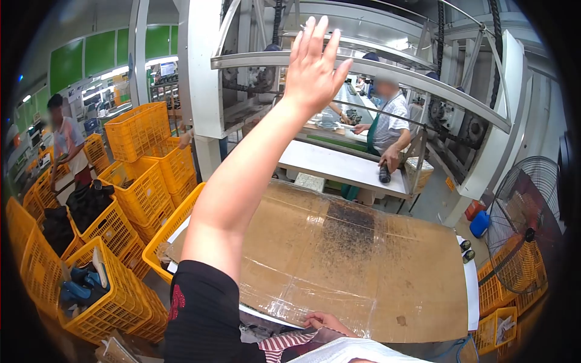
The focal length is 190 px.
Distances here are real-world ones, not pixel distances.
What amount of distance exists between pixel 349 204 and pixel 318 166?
0.826 ft

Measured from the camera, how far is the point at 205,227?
8.08 inches

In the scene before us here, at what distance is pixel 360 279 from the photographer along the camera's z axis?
0.564 metres

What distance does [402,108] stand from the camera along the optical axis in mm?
1053

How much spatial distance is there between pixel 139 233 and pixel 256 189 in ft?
5.953

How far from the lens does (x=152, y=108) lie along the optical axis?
57.06 inches

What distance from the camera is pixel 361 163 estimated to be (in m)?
0.963

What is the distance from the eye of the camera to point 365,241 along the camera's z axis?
71.4cm

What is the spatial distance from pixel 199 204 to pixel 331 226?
65.1 centimetres

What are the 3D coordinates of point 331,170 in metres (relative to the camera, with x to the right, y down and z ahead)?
(0.209, -0.041, 0.890)

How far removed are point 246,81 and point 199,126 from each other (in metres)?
0.419

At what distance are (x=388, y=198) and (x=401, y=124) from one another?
1.532m

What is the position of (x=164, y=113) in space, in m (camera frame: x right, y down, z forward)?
(-1.318, -0.692, 1.574)

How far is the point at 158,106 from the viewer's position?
1466 millimetres

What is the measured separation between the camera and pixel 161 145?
6.105 feet

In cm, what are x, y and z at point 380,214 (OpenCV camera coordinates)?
(46.6, 18.4, 85.5)

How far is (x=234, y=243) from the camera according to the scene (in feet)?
0.756

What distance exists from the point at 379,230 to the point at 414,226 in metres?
0.224
